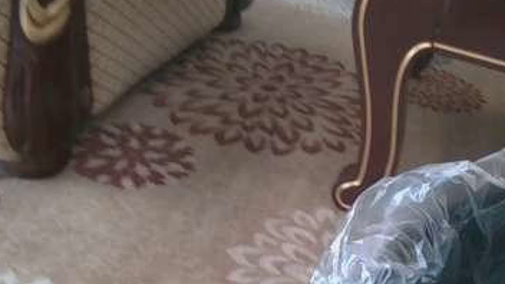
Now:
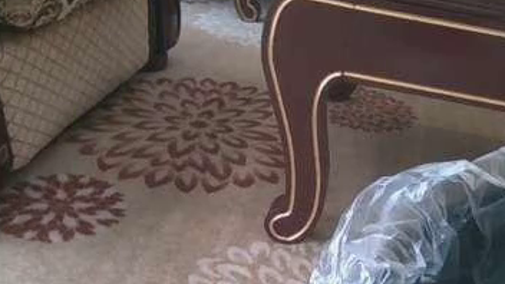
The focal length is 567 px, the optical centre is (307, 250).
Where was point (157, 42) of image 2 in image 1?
[233, 2]
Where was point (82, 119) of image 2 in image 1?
[156, 72]
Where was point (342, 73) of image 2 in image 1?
[431, 44]
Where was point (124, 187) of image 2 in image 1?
[195, 141]
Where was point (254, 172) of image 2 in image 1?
[322, 140]
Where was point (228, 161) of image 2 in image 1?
[296, 126]
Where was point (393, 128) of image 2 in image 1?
[462, 109]
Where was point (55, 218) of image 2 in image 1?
[127, 165]
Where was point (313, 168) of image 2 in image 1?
[388, 139]
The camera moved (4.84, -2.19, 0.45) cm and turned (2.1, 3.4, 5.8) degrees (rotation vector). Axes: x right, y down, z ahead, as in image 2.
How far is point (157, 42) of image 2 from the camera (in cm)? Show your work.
Match in image 1: (233, 2)
Lens distortion: small
Without the rotation = (233, 2) rotated by (-2.1, -3.4, -5.8) degrees = (176, 34)
Shift in x = 176 - 157 = 19 px
Pixels from centre = 176 - 307 = -131 px
Depth = (focal length * move right - pixels from centre * move ahead) / shift = (567 * 4.84 - (-131) * 0.45) / 19 = (2744.28 - (-58.95)) / 19 = 2803.23 / 19 = 147.5 cm
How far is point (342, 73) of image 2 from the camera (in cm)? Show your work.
Match in image 1: (431, 44)
Lens distortion: small
Without the rotation = (431, 44) rotated by (-2.1, -3.4, -5.8) degrees = (375, 60)
Shift in x = 375 - 342 = 33 px
Pixels from centre = 375 - 307 = 68 px
Depth = (focal length * move right - pixels from centre * move ahead) / shift = (567 * 4.84 - 68 * 0.45) / 33 = (2744.28 - 30.6) / 33 = 2713.68 / 33 = 82.2 cm
